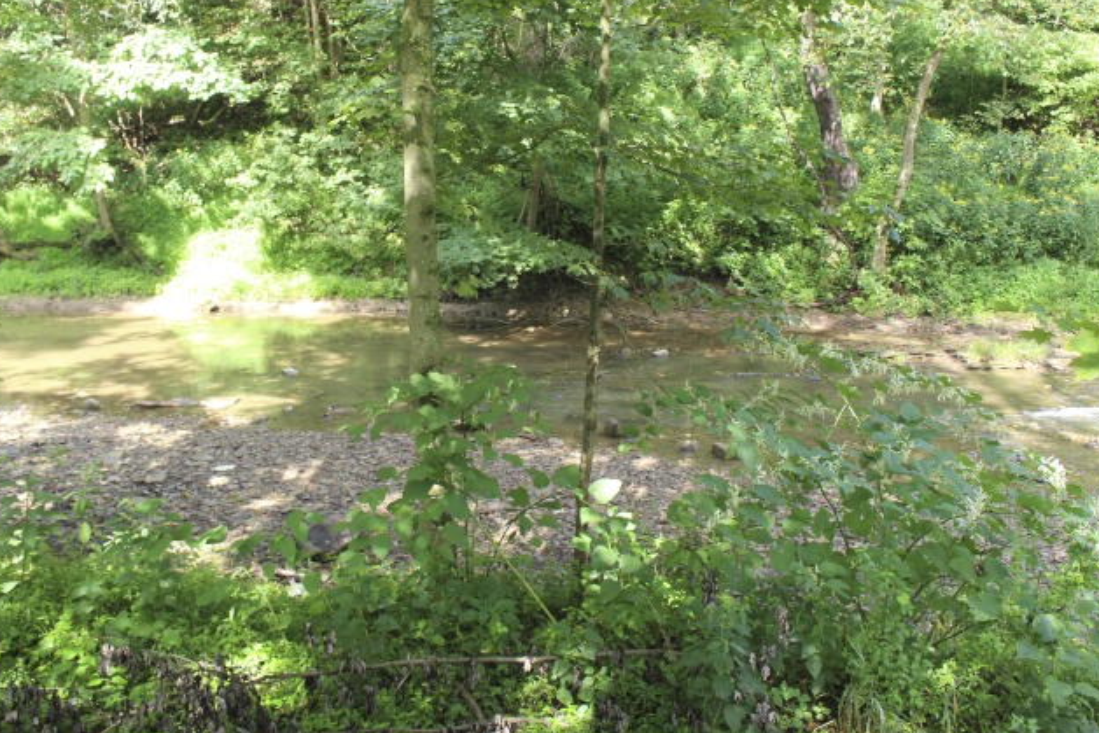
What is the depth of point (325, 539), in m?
4.92
